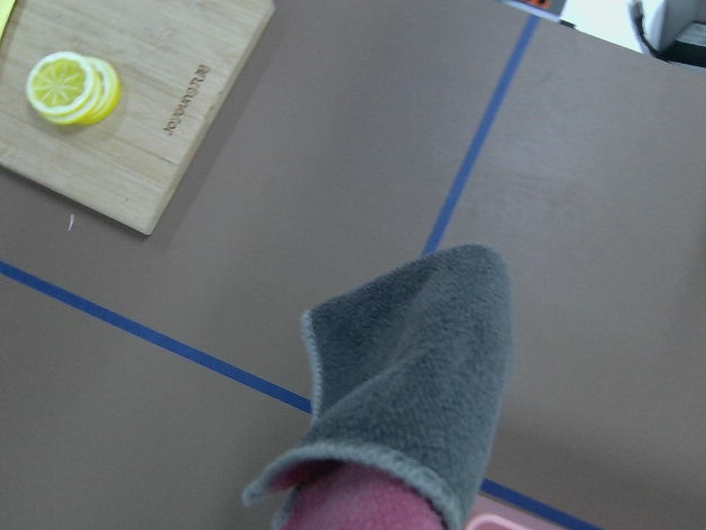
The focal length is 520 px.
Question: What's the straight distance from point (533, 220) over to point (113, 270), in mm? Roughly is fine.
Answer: roughly 364 mm

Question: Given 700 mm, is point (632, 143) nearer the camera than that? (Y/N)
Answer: Y

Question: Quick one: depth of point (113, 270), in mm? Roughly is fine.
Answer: roughly 450 mm

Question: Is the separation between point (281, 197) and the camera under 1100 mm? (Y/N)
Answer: Y

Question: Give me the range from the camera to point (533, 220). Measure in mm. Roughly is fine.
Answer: roughly 444 mm

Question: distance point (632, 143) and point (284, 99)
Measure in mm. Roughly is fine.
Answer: roughly 309 mm

